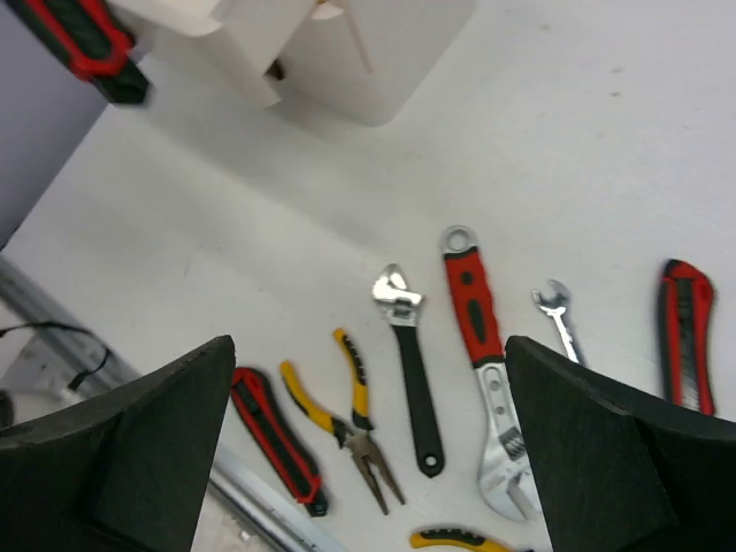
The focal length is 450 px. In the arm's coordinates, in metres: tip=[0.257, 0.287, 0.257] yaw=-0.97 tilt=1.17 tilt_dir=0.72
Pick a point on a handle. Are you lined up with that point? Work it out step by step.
Handle: pixel (428, 443)
Going straight down, the gripper lands at: (453, 397)
Error right in the image ≈ -0.023 m
Error up in the image ≈ -0.037 m
Image right, in the arm's axes = (cos(yaw), sin(yaw)) = (cos(-0.97), sin(-0.97)) = (0.565, -0.825)
Image up, in the arm's axes = (-sin(yaw), cos(yaw)) = (0.825, 0.565)
Move = error right × image right + error up × image up = -0.023 × (0.565, -0.825) + (-0.037) × (0.825, 0.565) = (-0.044, -0.002) m
New position = tip + move = (0.257, 0.287) + (-0.044, -0.002) = (0.213, 0.285) m
Distance to move = √((-0.044)² + (-0.002)²) = 0.044 m
Lined up (within 0.02 m)? 0.044 ≥ 0.02, so no
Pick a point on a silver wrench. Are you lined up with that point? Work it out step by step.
Silver wrench: pixel (556, 307)
Going straight down, the gripper lands at: (453, 397)
Error right in the image ≈ 0.093 m
Error up in the image ≈ 0.073 m
Image right, in the arm's axes = (cos(yaw), sin(yaw)) = (cos(-0.97), sin(-0.97)) = (0.565, -0.825)
Image up, in the arm's axes = (-sin(yaw), cos(yaw)) = (0.825, 0.565)
Move = error right × image right + error up × image up = 0.093 × (0.565, -0.825) + 0.073 × (0.825, 0.565) = (0.113, -0.035) m
New position = tip + move = (0.257, 0.287) + (0.113, -0.035) = (0.370, 0.252) m
Distance to move = √(0.113² + (-0.035)²) = 0.118 m
Lined up (within 0.02 m)? 0.118 ≥ 0.02, so no
